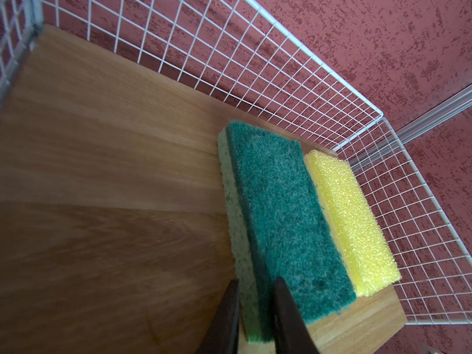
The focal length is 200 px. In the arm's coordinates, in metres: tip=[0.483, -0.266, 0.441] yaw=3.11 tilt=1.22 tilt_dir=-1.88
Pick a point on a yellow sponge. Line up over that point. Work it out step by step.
Yellow sponge: at (349, 214)
Where the gripper would land: (255, 291)
Offset right in the picture ≈ 0.093 m
Offset up in the picture ≈ 0.061 m
Picture right, in the arm's axes = (cos(yaw), sin(yaw)) = (cos(3.11), sin(3.11)) = (-1.000, 0.032)
Picture up, in the arm's axes = (-sin(yaw), cos(yaw)) = (-0.032, -1.000)
Move = offset right · picture right + offset up · picture up = 0.093 · (-1.000, 0.032) + 0.061 · (-0.032, -1.000) = (-0.095, -0.058) m
Goal = tip + move = (0.483, -0.266) + (-0.095, -0.058) = (0.388, -0.324) m
Length of the move = √((-0.095)² + (-0.058)²) = 0.111 m
Lined up before moving (within 0.02 m)? 0.111 ≥ 0.02, so no
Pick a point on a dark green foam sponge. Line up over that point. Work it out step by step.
Dark green foam sponge: at (282, 214)
Where the gripper would land: (255, 291)
Offset right in the picture ≈ 0.015 m
Offset up in the picture ≈ 0.038 m
Picture right, in the arm's axes = (cos(yaw), sin(yaw)) = (cos(3.11), sin(3.11)) = (-1.000, 0.032)
Picture up, in the arm's axes = (-sin(yaw), cos(yaw)) = (-0.032, -1.000)
Move = offset right · picture right + offset up · picture up = 0.015 · (-1.000, 0.032) + 0.038 · (-0.032, -1.000) = (-0.016, -0.038) m
Goal = tip + move = (0.483, -0.266) + (-0.016, -0.038) = (0.467, -0.304) m
Length of the move = √((-0.016)² + (-0.038)²) = 0.041 m
Lined up before moving (within 0.02 m)? 0.041 ≥ 0.02, so no
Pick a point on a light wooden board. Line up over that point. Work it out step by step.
Light wooden board: at (98, 153)
Where the gripper would land: (255, 291)
Offset right in the picture ≈ -0.081 m
Offset up in the picture ≈ 0.047 m
Picture right, in the arm's axes = (cos(yaw), sin(yaw)) = (cos(3.11), sin(3.11)) = (-1.000, 0.032)
Picture up, in the arm's axes = (-sin(yaw), cos(yaw)) = (-0.032, -1.000)
Move = offset right · picture right + offset up · picture up = -0.081 · (-1.000, 0.032) + 0.047 · (-0.032, -1.000) = (0.079, -0.050) m
Goal = tip + move = (0.483, -0.266) + (0.079, -0.050) = (0.562, -0.316) m
Length of the move = √(0.079² + (-0.050)²) = 0.093 m
Lined up before moving (within 0.02 m)? 0.093 ≥ 0.02, so no
